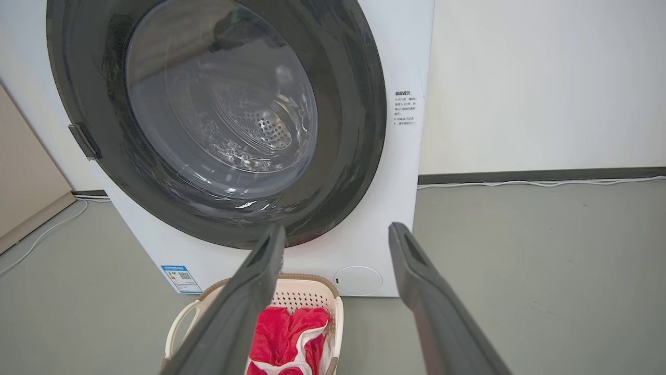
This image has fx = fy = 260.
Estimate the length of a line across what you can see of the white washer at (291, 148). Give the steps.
Real size: about 56.6 cm
Endpoints: (82, 148), (419, 148)
Size in the image = 419 - 82 = 337 px
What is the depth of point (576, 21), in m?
0.698
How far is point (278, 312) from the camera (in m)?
0.585
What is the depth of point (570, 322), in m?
0.527
